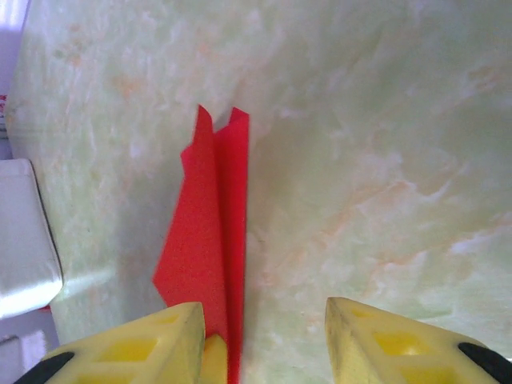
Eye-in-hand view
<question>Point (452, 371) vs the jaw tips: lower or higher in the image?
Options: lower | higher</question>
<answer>lower</answer>
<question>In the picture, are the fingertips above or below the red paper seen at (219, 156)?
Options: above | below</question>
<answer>below</answer>
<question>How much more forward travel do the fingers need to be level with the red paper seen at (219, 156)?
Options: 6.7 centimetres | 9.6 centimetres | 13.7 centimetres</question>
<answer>13.7 centimetres</answer>
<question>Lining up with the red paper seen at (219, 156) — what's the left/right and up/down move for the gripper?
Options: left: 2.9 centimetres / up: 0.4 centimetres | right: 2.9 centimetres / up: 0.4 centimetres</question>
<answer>left: 2.9 centimetres / up: 0.4 centimetres</answer>
